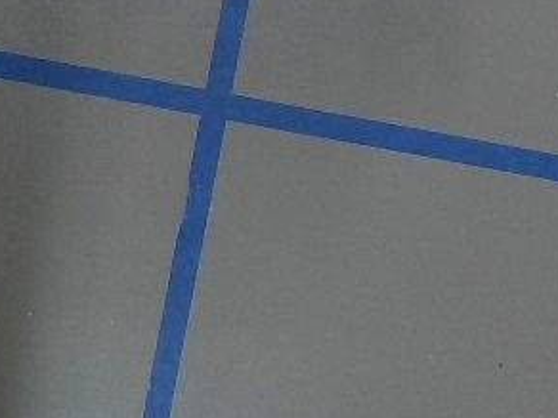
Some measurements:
**At what distance from the camera does the surface at (415, 346) appear?
[A] 19.4 centimeters
[B] 35.1 centimeters**
B

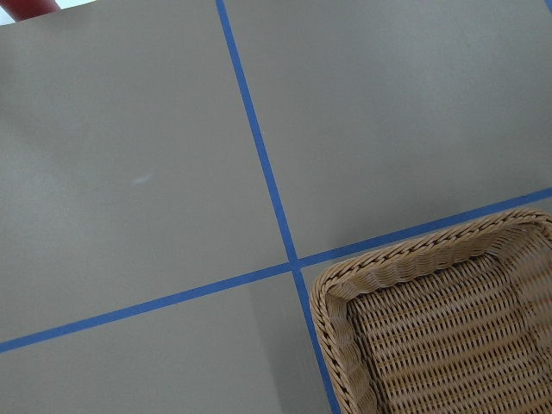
**At what distance from the camera does the surface at (144, 51) appear?
[A] 50.5 centimeters
[B] 164.3 centimeters
[C] 74.9 centimeters
[D] 110.9 centimeters**
A

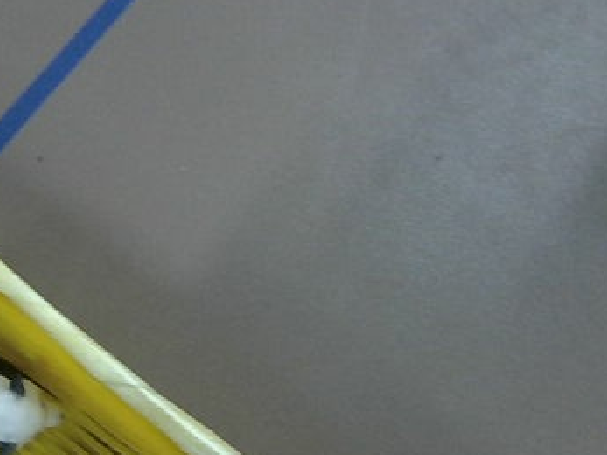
**At what distance from the camera does the surface at (525, 417) appear?
[A] 33.8 centimeters
[B] 77.4 centimeters
[C] 22.3 centimeters
[D] 51.2 centimeters**
A

